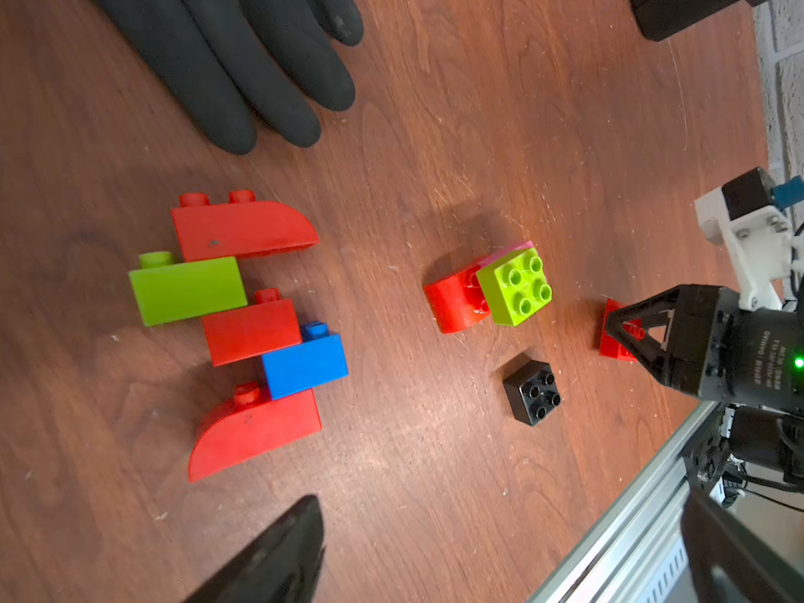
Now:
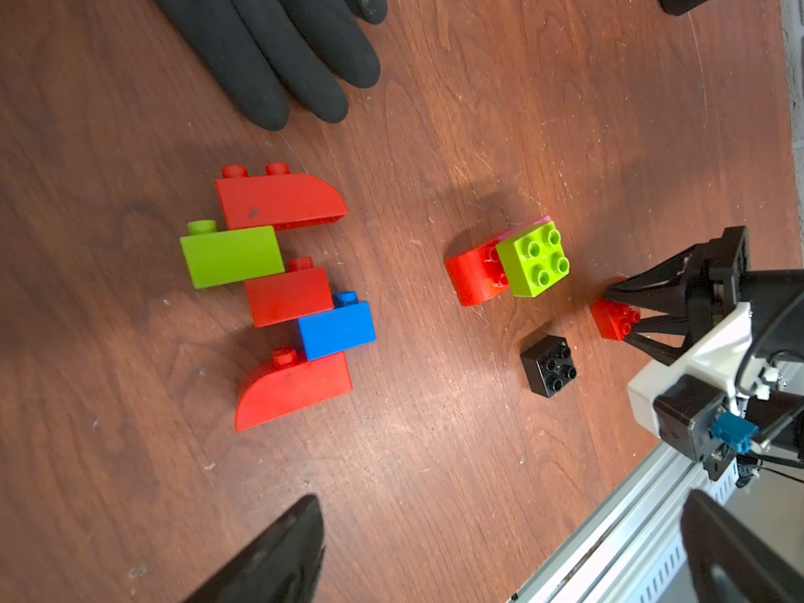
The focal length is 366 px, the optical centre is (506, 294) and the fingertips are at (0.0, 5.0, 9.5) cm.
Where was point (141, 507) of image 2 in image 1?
[80, 566]
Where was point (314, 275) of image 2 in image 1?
[280, 308]
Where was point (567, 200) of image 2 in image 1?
[551, 222]
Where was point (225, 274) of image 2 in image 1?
[179, 310]
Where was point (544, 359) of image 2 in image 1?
[527, 386]
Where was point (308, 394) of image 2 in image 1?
[273, 435]
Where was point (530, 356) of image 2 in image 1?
[513, 382]
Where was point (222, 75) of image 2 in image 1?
[183, 97]
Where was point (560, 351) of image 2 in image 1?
[544, 377]
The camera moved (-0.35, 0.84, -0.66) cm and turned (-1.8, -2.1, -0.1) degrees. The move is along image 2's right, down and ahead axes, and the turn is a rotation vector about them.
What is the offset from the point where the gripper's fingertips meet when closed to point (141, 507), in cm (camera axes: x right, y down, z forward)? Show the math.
Same point in image 1: (80, 566)
Lens distortion: small
With the camera's turn undone = (80, 566) rotated by (1.8, 2.1, 0.1) degrees = (119, 538)
Parallax in y = 538 − 507 = 31 px
Pixels from centre = 538 − 294 = 244 px
Depth = (focal length × move down − pixels from centre × move ahead) / parallax = (366 × 0.84 − 244 × (-0.66)) / 31 = (307.44 − (-161.04)) / 31 = 468.48 / 31 = 15.1 cm
Right of the camera ≈ -15.1 cm
Down from the camera ≈ 8.3 cm
From the fingertips = (right, down, depth) − fingertips = (-15.1, 8.3, 15.1) − (0.0, 5.0, 9.5) = (-15.1, 3.3, 5.6) cm
Between the fingers? no
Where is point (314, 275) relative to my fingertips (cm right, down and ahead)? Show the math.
Same point in image 1: (280, 308)
Lens distortion: small, but non-square pixels can throw off triangulation
Depth by eye ≈ 16.6 cm
Right of the camera = (x − centre x) × depth / focal length = (314 − 506) × 16.6 / 366 = -8.7 cm
Down from the camera = (y − centre y) × depth / focal length = (275 − 294) × 16.6 / 366 = -0.9 cm
From the fingertips = (right, down, depth) − fingertips = (-8.7, -0.9, 16.6) − (0.0, 5.0, 9.5) = (-8.7, -5.9, 7.1) cm
Between the fingers? no
